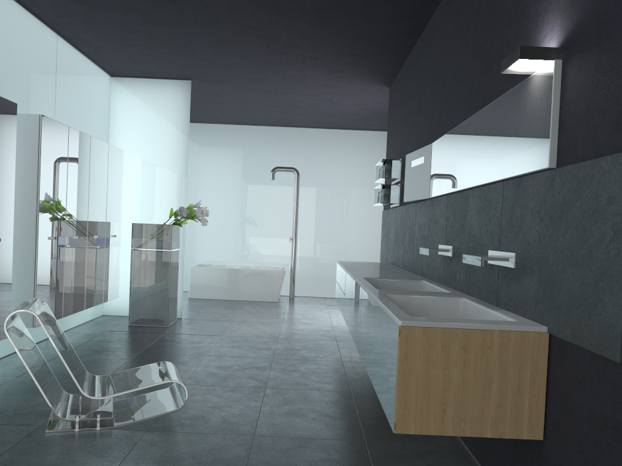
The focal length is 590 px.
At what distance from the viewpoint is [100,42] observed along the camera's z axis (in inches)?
298

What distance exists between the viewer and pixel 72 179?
689 cm

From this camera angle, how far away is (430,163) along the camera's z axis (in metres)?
5.73

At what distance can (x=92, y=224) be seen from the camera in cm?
759

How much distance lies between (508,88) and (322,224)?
31.3ft

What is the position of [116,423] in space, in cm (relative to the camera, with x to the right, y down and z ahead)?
(-143, 140, 427)

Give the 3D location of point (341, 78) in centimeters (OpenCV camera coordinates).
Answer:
(45, -231, 883)

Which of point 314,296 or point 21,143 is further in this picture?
point 314,296

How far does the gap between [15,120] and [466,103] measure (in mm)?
4079

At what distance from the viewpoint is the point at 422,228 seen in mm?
6061

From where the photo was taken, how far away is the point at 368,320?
164 inches

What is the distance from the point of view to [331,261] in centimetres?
1314

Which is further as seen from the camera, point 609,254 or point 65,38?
point 65,38

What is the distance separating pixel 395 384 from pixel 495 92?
215cm

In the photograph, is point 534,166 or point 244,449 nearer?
point 534,166

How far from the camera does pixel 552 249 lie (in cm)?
286

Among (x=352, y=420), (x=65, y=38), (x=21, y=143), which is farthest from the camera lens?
(x=65, y=38)

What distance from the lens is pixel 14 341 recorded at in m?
4.01

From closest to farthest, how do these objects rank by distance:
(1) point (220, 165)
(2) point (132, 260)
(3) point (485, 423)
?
(3) point (485, 423), (2) point (132, 260), (1) point (220, 165)

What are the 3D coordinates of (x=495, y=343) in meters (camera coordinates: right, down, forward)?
(0.90, 0.54, 2.87)

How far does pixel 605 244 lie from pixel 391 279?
3.18 metres

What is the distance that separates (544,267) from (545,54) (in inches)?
41.7

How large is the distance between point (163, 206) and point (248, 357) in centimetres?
350
